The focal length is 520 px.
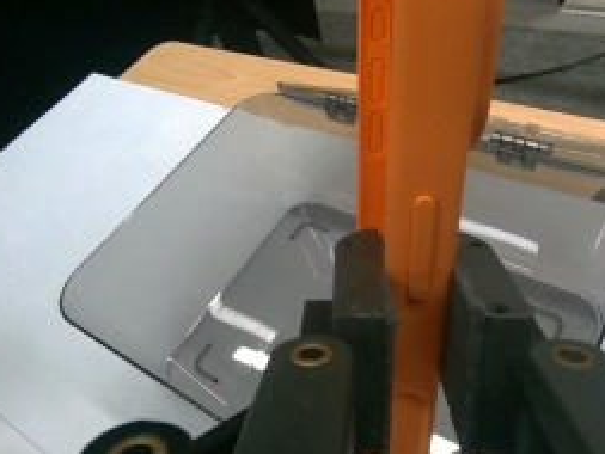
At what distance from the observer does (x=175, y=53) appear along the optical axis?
62.6cm

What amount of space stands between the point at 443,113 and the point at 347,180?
32.4 cm

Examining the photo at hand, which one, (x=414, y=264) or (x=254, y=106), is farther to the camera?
(x=254, y=106)

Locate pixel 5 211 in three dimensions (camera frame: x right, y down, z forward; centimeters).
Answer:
(-25.9, -1.3, 48.8)

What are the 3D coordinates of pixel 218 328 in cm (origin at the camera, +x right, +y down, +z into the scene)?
(-5.3, 6.6, 34.3)

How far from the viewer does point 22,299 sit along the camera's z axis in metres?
0.413

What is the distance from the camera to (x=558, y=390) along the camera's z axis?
6.0 centimetres

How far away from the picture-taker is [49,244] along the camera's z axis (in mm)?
443

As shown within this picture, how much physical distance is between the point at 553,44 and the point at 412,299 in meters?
1.564

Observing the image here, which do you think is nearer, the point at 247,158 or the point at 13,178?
the point at 247,158

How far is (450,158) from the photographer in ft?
0.241

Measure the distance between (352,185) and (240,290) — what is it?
11.4 centimetres

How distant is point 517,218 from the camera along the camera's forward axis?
0.329 m

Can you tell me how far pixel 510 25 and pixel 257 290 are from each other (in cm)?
145.7

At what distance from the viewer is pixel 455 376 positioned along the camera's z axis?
0.080 meters

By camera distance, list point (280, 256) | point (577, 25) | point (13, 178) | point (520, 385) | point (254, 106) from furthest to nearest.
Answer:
1. point (577, 25)
2. point (13, 178)
3. point (280, 256)
4. point (254, 106)
5. point (520, 385)

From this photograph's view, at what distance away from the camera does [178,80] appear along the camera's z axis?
0.589 m

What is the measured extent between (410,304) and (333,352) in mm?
21

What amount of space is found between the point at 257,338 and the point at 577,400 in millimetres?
284

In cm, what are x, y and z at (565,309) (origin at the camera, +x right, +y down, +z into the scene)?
(15.1, 4.7, 28.1)

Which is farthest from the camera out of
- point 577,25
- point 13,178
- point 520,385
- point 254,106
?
point 577,25

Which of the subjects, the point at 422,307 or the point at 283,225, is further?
the point at 283,225

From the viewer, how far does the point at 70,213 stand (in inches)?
18.14
